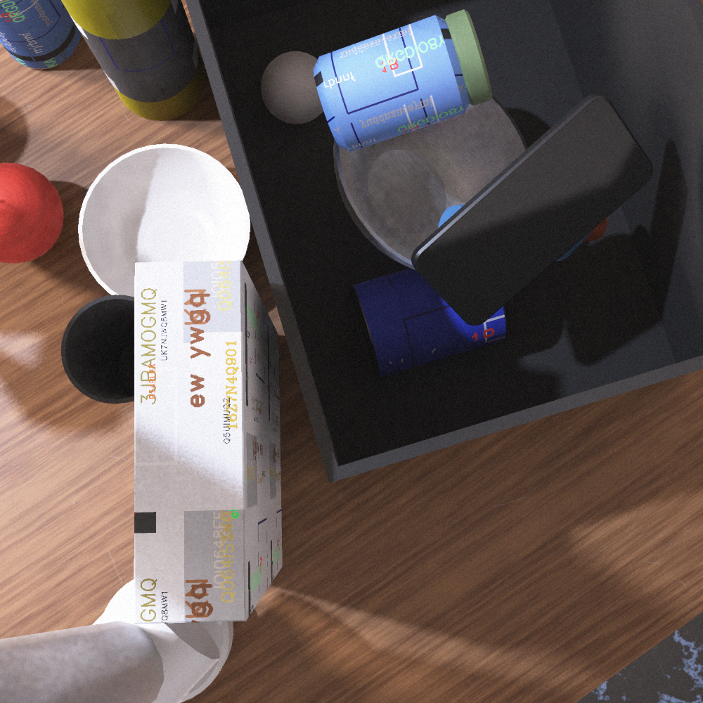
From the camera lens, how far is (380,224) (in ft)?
2.311

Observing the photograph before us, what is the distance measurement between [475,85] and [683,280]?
233 millimetres

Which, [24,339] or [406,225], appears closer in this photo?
[406,225]

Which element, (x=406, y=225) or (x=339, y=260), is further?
(x=339, y=260)

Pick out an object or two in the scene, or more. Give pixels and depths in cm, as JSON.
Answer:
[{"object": "bowl", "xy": [160, 214], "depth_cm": 77.5}, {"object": "ball", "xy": [292, 88], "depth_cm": 73.4}]

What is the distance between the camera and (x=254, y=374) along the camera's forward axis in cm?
54.9

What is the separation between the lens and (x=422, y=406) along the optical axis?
75.7 cm

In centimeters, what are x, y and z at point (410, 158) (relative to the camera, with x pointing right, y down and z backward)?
(4.6, -15.0, -73.1)

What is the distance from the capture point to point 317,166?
30.79 inches

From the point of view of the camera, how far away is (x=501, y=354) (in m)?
0.763

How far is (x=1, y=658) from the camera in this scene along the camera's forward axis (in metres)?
0.395

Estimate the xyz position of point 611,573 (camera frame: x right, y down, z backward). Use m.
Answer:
(0.206, 0.176, -0.745)

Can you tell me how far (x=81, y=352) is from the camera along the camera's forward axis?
0.681m

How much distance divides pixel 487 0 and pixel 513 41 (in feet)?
0.141

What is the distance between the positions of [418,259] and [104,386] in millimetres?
262

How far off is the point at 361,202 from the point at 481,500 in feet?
0.835

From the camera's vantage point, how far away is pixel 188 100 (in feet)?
2.542

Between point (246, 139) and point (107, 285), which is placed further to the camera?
point (246, 139)
